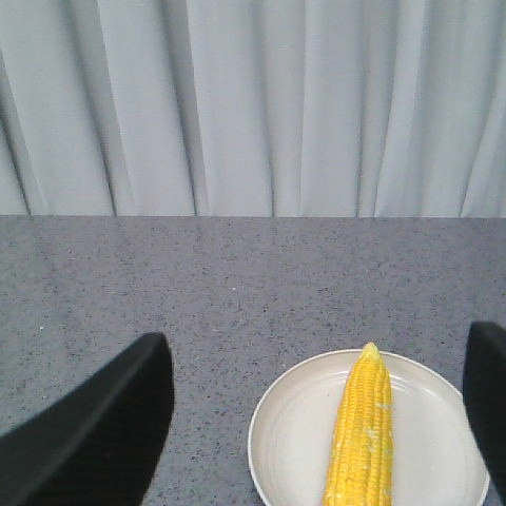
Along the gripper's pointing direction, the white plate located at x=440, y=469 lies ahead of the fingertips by 22 cm.
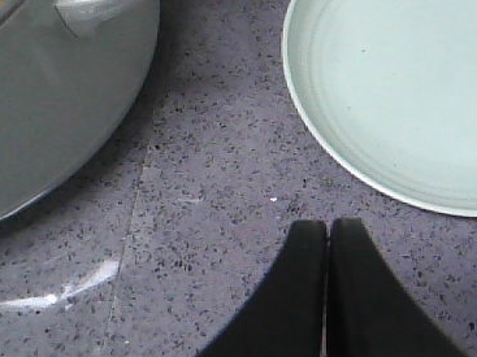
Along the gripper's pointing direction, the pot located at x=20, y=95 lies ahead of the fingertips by 14 cm.
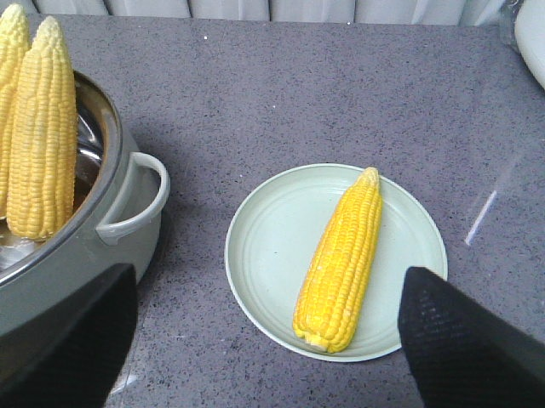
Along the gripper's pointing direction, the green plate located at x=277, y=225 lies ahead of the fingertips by 27 cm.
